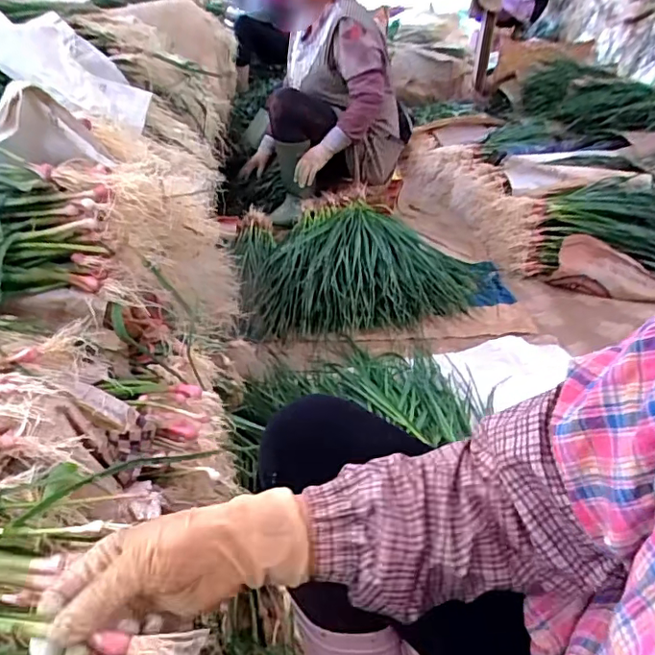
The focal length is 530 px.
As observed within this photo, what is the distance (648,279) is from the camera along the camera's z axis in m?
1.564

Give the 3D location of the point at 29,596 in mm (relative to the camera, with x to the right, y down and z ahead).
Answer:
(-215, 194, 385)

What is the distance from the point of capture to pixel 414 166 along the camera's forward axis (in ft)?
7.215

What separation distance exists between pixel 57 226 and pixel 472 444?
0.505m

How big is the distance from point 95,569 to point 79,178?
427 mm

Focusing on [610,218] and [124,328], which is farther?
[610,218]

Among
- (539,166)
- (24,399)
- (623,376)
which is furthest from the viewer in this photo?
(539,166)

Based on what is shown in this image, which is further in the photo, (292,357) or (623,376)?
(292,357)

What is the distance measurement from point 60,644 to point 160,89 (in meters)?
0.975

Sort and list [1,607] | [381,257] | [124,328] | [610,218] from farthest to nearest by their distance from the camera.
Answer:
[610,218] → [381,257] → [124,328] → [1,607]

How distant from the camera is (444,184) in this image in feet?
6.836

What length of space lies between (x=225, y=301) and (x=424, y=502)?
0.638 m

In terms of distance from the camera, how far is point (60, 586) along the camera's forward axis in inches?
13.43

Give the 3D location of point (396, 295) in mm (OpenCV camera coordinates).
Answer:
(174, -82, 1356)

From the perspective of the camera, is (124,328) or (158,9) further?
(158,9)

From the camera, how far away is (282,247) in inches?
64.28

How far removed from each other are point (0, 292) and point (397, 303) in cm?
95.6

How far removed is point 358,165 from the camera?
1.784 m

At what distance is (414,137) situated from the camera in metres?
2.237

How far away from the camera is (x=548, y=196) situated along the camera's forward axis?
169.6 centimetres

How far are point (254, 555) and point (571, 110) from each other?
2.439m

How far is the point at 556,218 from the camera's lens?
1.620 m

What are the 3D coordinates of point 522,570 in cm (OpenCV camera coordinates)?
(14.3, 17.8, 39.2)
